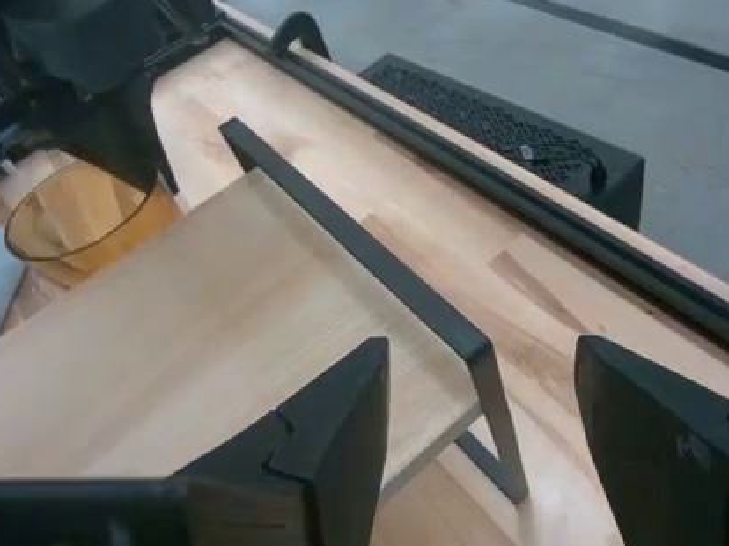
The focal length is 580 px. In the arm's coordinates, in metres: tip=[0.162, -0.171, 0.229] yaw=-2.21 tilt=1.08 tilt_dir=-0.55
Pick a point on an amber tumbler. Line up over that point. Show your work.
Amber tumbler: pixel (83, 219)
Spot straight below the gripper: below the picture
Offset right in the picture ~ -0.248 m
Offset up in the picture ~ 0.192 m
Picture right, in the arm's axes = (cos(yaw), sin(yaw)) = (cos(-2.21), sin(-2.21)) = (-0.597, -0.803)
Picture up, in the arm's axes = (-sin(yaw), cos(yaw)) = (0.803, -0.597)
Move = offset right * picture right + offset up * picture up = -0.248 * (-0.597, -0.803) + 0.192 * (0.803, -0.597) = (0.302, 0.085) m
Target = tip + move = (0.162, -0.171) + (0.302, 0.085) = (0.464, -0.086) m
Distance to move = sqrt(0.302**2 + 0.085**2) = 0.314 m
Lined up before the move (within 0.02 m)? 0.314 >= 0.02, so no
